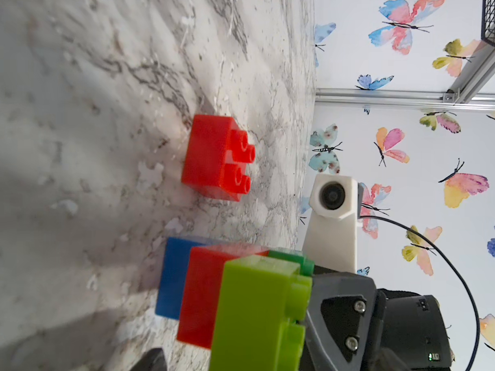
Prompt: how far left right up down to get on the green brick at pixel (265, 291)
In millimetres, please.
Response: left 1 millimetre / up 33 millimetres

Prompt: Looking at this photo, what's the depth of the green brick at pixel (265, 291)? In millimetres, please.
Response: 77 millimetres

